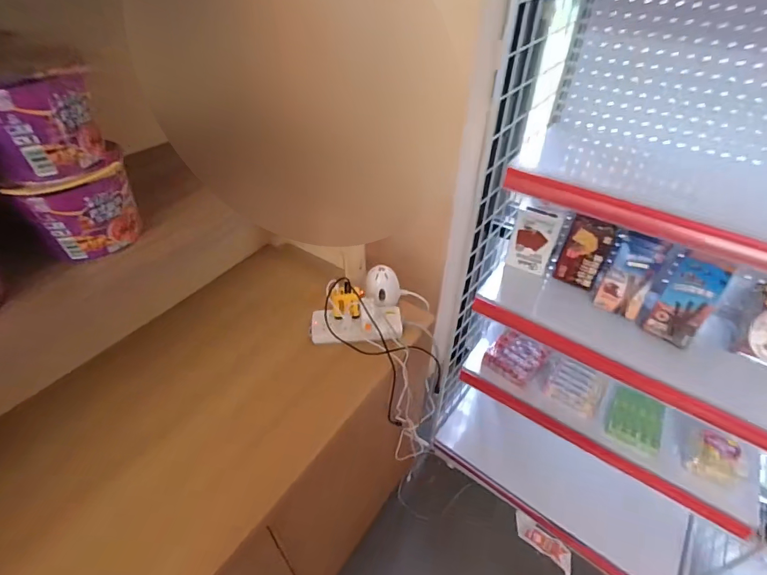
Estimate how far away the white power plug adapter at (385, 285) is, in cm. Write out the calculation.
Edges: (382, 264), (382, 306)
Actual size ≈ 8.8 cm
Apparent size = 306 - 264 = 42 px
Focal length ≈ 410 px
Depth = focal length * actual size / apparent size = 410 * 8.8 / 42 = 85.9 cm
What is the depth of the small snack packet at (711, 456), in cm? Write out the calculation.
Edges: (695, 449), (742, 468)
Actual size ≈ 11.1 cm
Apparent size = sqrt((742 - 695)^2 + (468 - 449)^2) = 51 px
Depth = focal length * actual size / apparent size = 410 * 11.1 / 51 = 89.2 cm
